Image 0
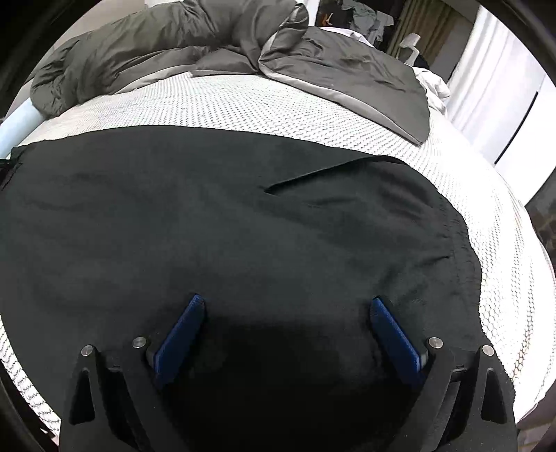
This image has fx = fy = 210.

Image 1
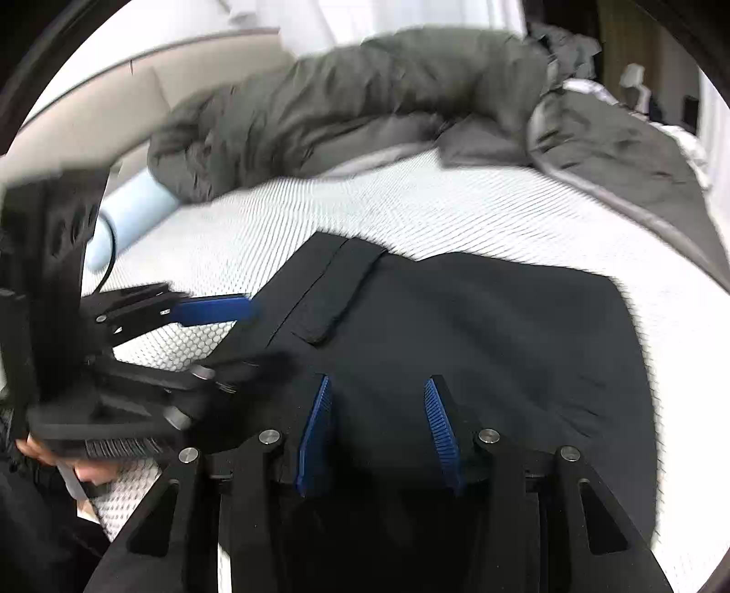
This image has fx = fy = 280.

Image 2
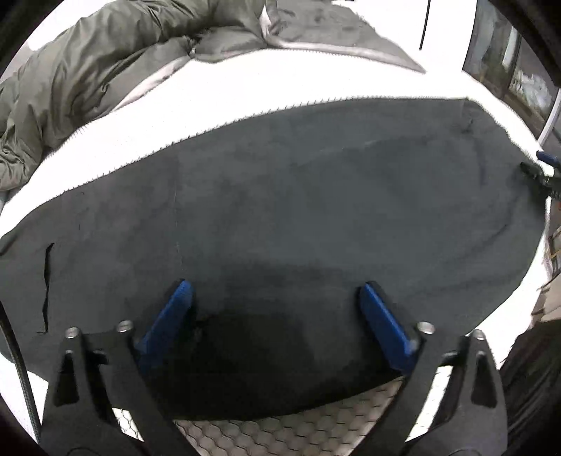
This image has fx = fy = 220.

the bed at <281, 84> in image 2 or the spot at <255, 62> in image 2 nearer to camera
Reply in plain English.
The bed at <281, 84> in image 2 sits closer.
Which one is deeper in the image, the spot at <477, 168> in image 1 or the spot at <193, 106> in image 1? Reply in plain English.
The spot at <193, 106> in image 1 is more distant.
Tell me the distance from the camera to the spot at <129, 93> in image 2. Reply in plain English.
Looks like 38.2 centimeters.
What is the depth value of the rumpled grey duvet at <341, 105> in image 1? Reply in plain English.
Roughly 48.7 centimeters.
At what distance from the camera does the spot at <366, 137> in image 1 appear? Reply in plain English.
Looks like 51.5 centimeters.
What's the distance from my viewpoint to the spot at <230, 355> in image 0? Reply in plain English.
That's 11.5 centimeters.
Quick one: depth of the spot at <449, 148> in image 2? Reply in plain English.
About 20.3 centimeters.
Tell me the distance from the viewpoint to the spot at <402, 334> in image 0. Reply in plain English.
Maybe 8.1 centimeters.
